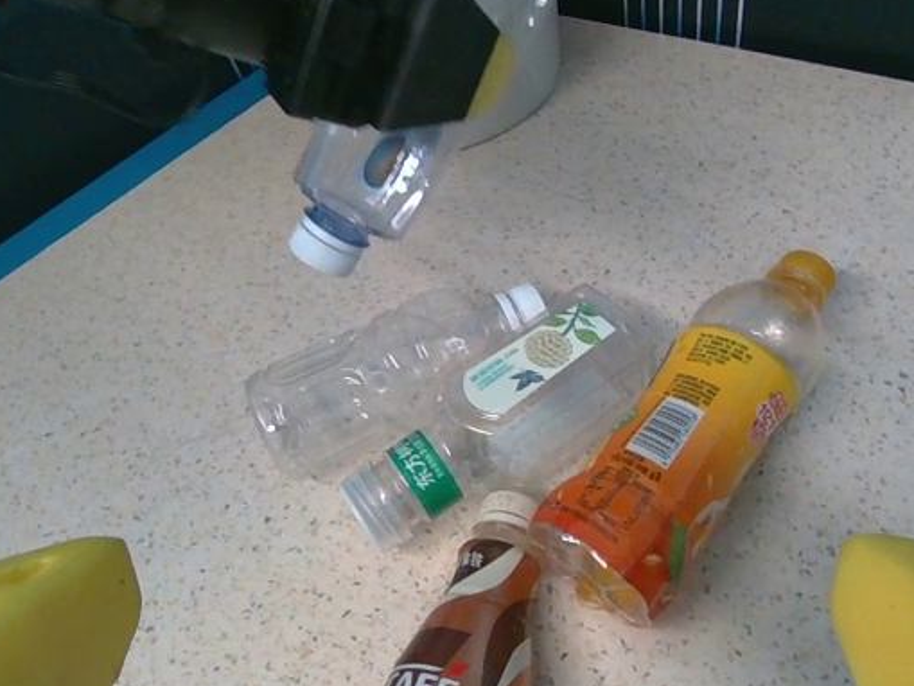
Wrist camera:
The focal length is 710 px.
Treating the picture as a map oriented with south at the top, which is further south: the orange bottle at column 625, row 527 or the brown bottle at column 462, row 676? the orange bottle
Suppose the brown bottle at column 462, row 676 got nudged directly away from the orange bottle at column 625, row 527. Would it move to the left or right in the image? left
In standard image pixel coordinates, would the check x(the orange bottle at column 625, row 527) > x(the brown bottle at column 462, row 676) pass? yes
Reading the photo as a north-up map, which of the brown bottle at column 462, row 676 or the orange bottle at column 625, row 527 would you reach first when walking in from its northern edge? the orange bottle
